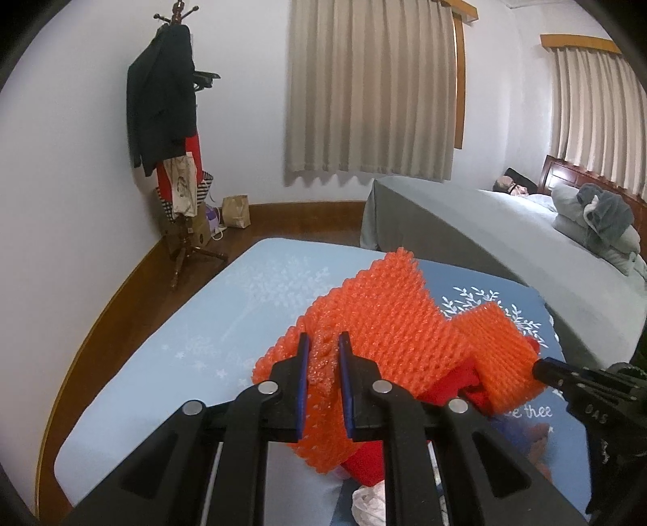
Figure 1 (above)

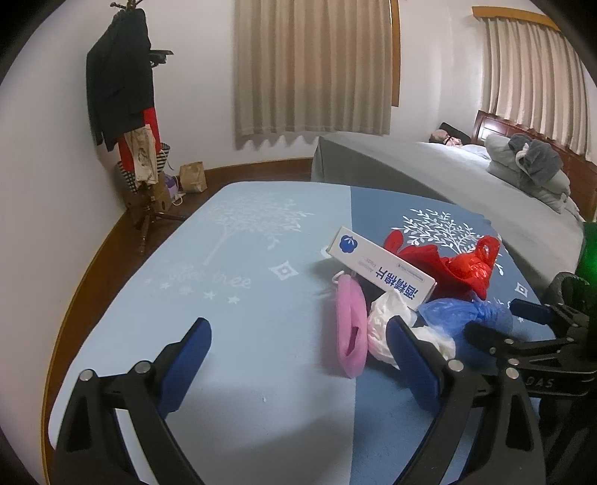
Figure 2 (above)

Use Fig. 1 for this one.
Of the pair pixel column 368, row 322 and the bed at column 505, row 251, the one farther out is the bed at column 505, row 251.
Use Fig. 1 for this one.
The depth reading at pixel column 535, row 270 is 0.541 m.
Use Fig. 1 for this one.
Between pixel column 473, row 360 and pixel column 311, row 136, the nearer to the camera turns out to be pixel column 473, row 360.
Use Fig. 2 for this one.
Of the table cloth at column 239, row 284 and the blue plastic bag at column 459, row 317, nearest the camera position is the blue plastic bag.
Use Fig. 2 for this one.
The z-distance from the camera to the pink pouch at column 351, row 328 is 0.152 m.
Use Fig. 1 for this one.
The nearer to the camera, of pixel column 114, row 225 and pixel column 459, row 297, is pixel column 459, row 297.
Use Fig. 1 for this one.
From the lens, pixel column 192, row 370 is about 0.228 m away.
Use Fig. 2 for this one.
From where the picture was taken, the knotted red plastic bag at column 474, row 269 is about 0.198 m away.
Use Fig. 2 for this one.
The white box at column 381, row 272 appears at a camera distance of 0.187 m.
